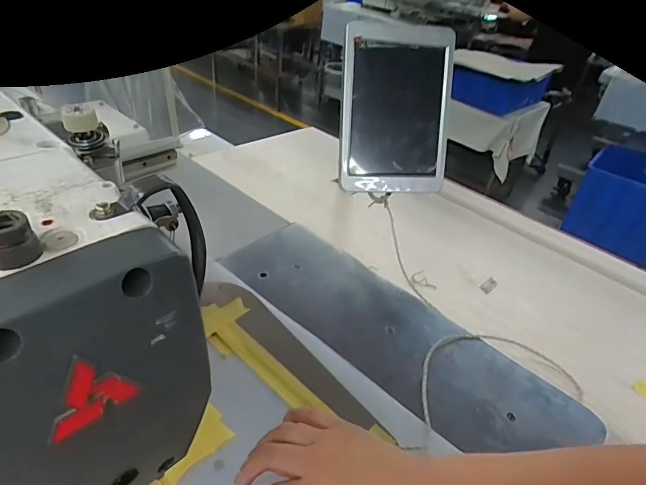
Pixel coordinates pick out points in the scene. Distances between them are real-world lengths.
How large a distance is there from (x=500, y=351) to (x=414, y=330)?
9.8cm

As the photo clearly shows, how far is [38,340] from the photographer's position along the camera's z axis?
15.3 cm

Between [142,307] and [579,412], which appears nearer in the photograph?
[142,307]

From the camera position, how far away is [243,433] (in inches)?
15.15

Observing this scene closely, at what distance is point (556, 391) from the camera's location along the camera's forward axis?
17.62 inches

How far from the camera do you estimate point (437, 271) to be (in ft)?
1.977

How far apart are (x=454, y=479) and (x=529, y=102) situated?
1.747 m

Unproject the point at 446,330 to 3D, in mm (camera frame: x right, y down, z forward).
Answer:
(141, 101, 497)

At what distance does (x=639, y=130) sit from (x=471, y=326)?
1592mm

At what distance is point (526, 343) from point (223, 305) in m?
0.358

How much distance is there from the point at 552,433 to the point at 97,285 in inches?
16.70

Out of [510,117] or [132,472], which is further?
[510,117]

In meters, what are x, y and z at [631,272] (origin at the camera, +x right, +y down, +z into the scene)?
(0.463, 0.045, 0.652)

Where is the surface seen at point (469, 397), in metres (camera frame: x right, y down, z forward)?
(0.150, 0.159, 0.444)

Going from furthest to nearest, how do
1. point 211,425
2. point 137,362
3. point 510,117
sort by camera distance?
point 510,117 > point 211,425 > point 137,362

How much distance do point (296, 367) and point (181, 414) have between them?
0.225 metres

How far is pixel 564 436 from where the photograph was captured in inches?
16.14

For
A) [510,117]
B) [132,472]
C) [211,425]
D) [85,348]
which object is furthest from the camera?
[510,117]

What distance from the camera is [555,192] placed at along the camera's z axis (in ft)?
7.932

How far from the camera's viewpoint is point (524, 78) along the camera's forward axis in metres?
1.596

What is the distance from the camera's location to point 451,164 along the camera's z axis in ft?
6.799

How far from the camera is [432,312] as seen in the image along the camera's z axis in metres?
0.523

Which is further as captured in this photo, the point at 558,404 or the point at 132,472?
the point at 558,404
